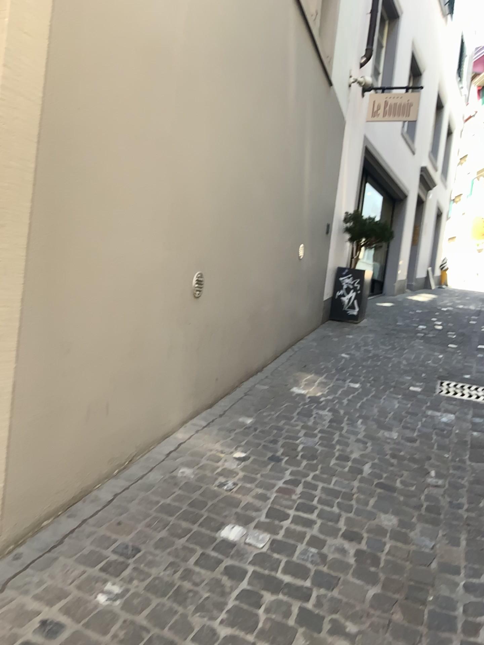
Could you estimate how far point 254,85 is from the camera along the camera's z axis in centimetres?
369

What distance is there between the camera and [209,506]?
235cm

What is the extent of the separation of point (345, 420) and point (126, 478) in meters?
1.61

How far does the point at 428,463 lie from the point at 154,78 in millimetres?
2412

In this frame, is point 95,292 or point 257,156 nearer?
point 95,292

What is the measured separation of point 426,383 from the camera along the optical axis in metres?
4.57

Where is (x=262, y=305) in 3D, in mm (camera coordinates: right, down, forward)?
(161, -133, 4547)

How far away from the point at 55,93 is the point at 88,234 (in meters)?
0.52

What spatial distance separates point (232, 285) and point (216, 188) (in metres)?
0.74

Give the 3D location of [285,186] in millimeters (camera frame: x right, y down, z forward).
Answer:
(374, -1200, 4824)

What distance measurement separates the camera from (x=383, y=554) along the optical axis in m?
2.12

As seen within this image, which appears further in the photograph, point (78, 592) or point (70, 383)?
point (70, 383)

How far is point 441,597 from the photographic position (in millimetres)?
1912

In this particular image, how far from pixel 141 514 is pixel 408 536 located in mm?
1119

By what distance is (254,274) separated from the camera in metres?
4.24

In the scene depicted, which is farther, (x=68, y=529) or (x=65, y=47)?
(x=68, y=529)

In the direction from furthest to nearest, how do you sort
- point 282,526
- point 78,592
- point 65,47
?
point 282,526 → point 65,47 → point 78,592

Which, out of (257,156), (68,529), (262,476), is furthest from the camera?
(257,156)

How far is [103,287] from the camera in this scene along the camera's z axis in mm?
2271

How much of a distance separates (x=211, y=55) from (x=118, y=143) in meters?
1.06

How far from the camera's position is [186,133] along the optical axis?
2.79 metres

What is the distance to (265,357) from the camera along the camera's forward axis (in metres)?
4.77

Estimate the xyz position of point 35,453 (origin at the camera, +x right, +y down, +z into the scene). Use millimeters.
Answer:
(-769, 492, 1998)
